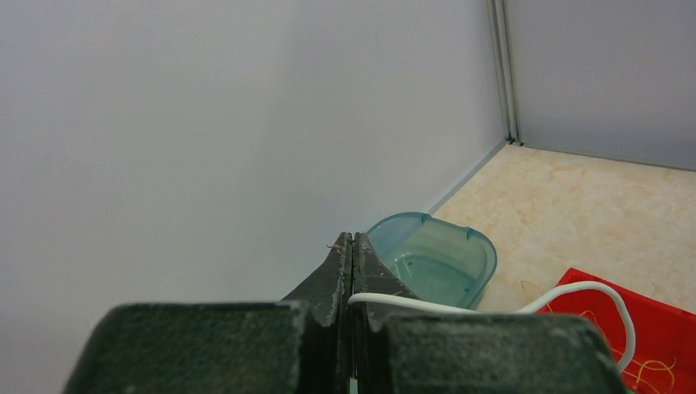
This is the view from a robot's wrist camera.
Prompt: Need depth of the spot at pixel (614, 20) from the camera.
Response: about 65.1 cm

Prompt: what depth is the spot at pixel (22, 301) at
Response: about 40.9 cm

Prompt: The spot at pixel (396, 62) — depth?
Response: about 66.2 cm

Prompt: Judging from the image, how far is the spot at pixel (614, 20) from the spot at pixel (484, 304)?
Response: about 57.8 cm

Prompt: ok so the spot at pixel (79, 231) and the spot at pixel (484, 304), which one is further away from the camera in this shot
Response: the spot at pixel (484, 304)

Prompt: Quick sanity check: the spot at pixel (577, 305) more than 20 cm out from the camera? Answer yes or no.
Response: yes

